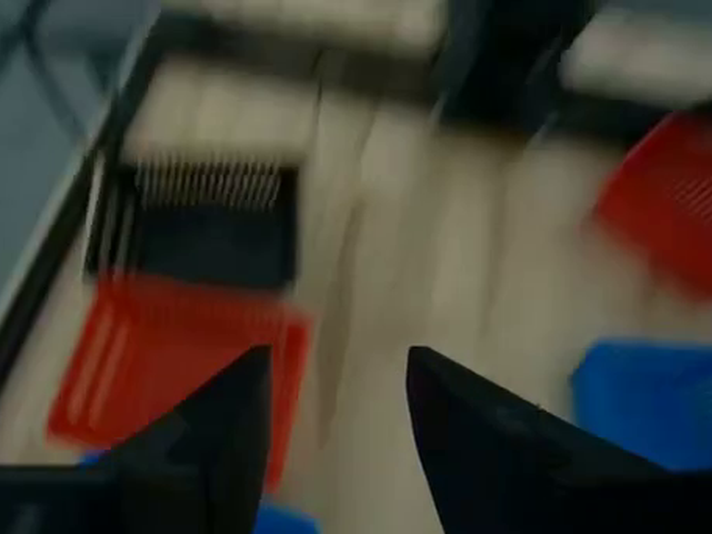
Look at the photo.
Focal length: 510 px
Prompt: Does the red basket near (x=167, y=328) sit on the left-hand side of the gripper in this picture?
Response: yes

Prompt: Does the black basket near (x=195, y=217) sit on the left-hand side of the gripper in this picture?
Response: yes

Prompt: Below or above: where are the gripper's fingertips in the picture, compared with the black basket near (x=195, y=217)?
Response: below

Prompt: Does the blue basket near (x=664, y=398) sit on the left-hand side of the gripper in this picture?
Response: no

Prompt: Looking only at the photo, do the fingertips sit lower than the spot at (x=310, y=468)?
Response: no

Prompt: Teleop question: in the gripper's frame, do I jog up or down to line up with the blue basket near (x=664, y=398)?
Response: down

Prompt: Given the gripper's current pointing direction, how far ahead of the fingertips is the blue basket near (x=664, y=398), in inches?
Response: 10.3 inches

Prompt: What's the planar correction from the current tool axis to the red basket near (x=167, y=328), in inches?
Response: 4.5 inches left; 4.3 inches down

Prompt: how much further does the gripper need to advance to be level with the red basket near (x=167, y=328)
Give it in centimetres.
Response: 26.1 centimetres

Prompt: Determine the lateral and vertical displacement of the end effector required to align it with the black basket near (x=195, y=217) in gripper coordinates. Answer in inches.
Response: 4.1 inches left; 1.6 inches down

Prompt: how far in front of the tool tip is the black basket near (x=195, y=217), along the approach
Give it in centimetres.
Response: 34.2 centimetres

